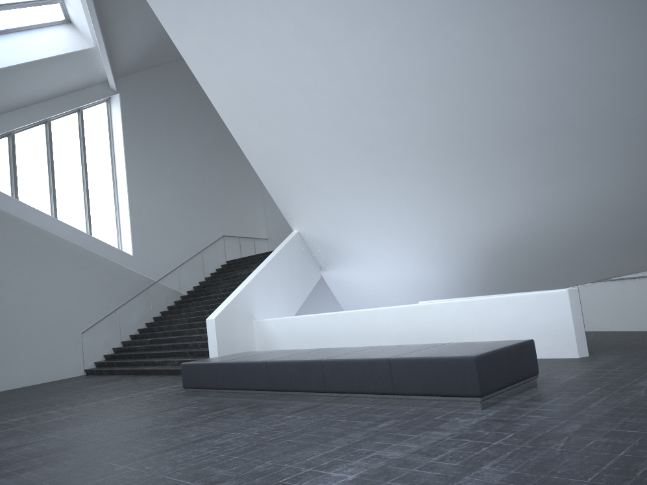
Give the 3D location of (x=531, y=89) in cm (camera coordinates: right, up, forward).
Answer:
(339, 250, 939)

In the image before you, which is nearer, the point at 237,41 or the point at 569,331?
the point at 569,331

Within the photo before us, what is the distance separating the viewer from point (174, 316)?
19307 mm

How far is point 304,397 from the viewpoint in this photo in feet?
26.2

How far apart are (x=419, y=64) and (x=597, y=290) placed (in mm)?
6577

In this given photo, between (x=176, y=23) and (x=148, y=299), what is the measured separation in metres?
10.6

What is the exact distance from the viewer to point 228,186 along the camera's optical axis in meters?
25.5

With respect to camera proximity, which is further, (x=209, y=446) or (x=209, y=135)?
(x=209, y=135)

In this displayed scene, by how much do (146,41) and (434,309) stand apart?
14.7 meters

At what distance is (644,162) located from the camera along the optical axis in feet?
31.0

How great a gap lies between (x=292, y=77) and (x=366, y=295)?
31.6 feet

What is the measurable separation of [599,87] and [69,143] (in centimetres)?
1629

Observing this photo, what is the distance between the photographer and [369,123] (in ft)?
40.1

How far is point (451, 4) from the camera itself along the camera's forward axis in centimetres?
885

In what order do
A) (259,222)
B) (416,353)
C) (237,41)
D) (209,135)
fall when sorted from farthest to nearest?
(259,222)
(209,135)
(237,41)
(416,353)

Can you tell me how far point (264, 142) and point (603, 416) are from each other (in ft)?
37.4

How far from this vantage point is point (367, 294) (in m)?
19.9

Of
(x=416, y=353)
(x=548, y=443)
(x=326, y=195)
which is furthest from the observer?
(x=326, y=195)

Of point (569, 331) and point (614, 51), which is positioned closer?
point (614, 51)

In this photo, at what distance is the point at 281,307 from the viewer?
16413 millimetres

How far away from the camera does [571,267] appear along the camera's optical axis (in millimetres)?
12765

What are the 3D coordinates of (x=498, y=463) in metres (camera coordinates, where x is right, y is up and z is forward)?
(1.28, -1.63, 4.24)

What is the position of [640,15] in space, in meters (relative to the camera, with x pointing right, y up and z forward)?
(4.16, 2.98, 7.55)
